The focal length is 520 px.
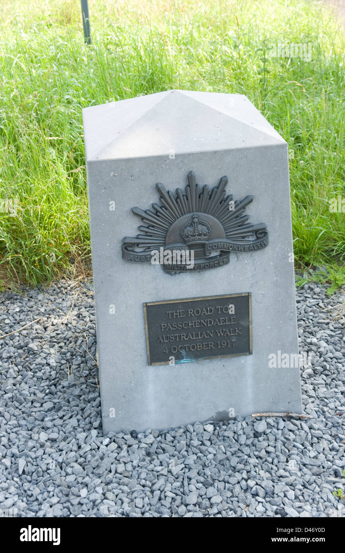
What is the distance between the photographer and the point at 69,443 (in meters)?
2.73

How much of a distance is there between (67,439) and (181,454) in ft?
2.00

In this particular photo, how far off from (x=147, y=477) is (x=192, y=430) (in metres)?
0.40

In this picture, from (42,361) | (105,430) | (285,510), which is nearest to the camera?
(285,510)

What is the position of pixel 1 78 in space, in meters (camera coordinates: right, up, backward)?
(-1.64, 1.89, -5.01)

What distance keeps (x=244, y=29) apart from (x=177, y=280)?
16.0ft

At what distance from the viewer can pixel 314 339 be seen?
3469mm

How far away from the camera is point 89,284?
13.5 ft

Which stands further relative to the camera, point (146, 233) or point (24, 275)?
point (24, 275)

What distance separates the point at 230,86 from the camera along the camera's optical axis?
5363mm

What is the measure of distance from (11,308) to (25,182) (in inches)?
40.2

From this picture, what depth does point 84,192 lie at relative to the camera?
436 cm

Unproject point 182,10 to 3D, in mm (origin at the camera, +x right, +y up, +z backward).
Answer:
(141, 3706, -7281)

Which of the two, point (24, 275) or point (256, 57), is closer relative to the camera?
point (24, 275)

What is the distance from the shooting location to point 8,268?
4004 millimetres

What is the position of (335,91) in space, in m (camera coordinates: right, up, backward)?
(1.65, 1.87, -5.31)

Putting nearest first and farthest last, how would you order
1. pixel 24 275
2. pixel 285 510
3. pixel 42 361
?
pixel 285 510 → pixel 42 361 → pixel 24 275

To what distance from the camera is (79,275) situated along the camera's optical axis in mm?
4191

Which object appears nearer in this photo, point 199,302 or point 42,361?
point 199,302

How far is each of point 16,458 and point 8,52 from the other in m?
4.58

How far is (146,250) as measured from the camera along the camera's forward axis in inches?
99.3

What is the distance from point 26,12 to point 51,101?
315 centimetres

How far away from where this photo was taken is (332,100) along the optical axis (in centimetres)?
513
